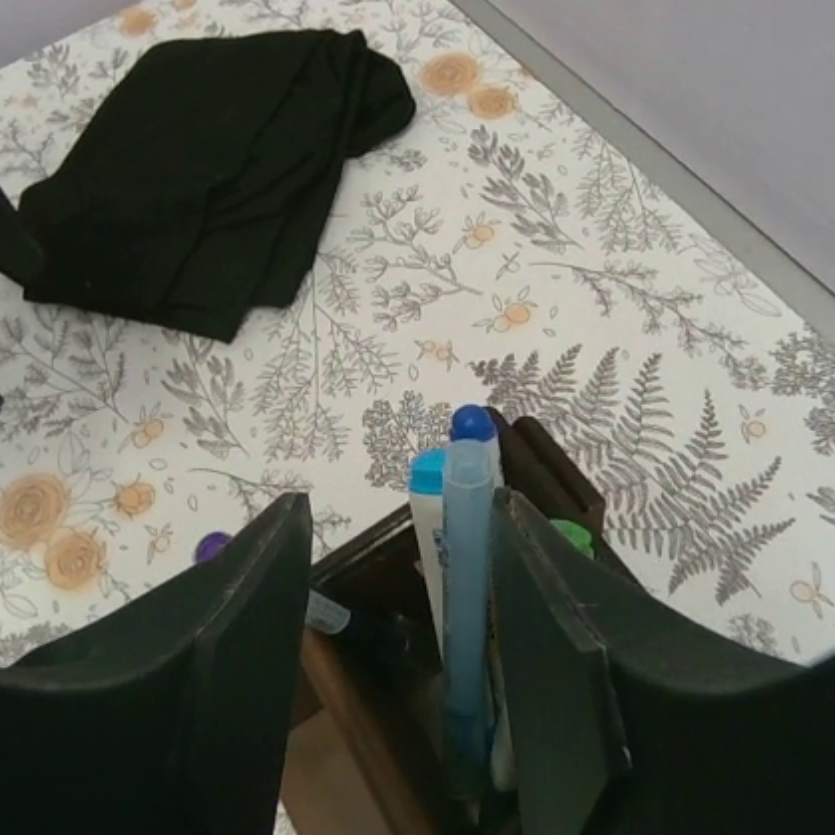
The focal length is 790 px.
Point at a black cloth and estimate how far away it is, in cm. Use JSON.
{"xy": [178, 220], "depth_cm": 44.4}
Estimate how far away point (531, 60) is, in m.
0.510
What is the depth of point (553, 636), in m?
0.086
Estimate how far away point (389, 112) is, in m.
0.466
